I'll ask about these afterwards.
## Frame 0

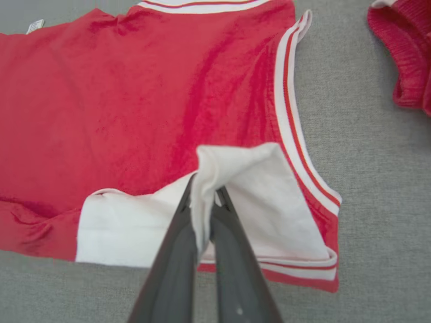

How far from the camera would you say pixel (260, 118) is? 18.3 cm
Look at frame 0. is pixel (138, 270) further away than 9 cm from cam yes
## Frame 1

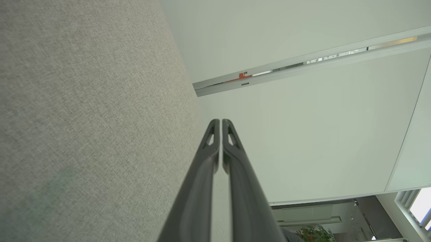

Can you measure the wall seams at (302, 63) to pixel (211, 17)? 41.2 cm
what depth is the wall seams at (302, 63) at 67.9 cm
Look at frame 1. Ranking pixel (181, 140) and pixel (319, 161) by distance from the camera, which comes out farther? pixel (319, 161)
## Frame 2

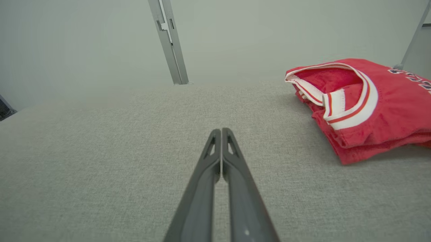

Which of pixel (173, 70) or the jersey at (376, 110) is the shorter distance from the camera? the jersey at (376, 110)
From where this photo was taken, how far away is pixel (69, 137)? 29.8 cm
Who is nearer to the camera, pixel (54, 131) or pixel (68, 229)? pixel (68, 229)
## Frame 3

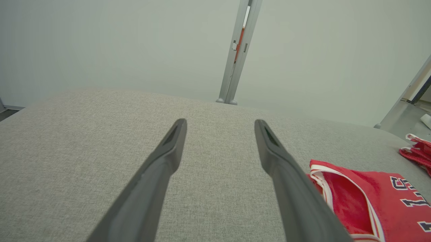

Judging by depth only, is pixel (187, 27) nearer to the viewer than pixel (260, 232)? no
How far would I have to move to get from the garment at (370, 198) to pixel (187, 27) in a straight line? 67.8 cm
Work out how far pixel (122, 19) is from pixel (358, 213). 80.1 cm
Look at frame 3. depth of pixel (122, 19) 58.2 cm
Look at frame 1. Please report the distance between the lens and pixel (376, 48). 61.0 cm
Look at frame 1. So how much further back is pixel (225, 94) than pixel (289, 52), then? 12.8 cm
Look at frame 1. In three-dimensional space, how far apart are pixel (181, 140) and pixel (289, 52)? 57.9 cm
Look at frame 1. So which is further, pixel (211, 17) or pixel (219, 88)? pixel (219, 88)
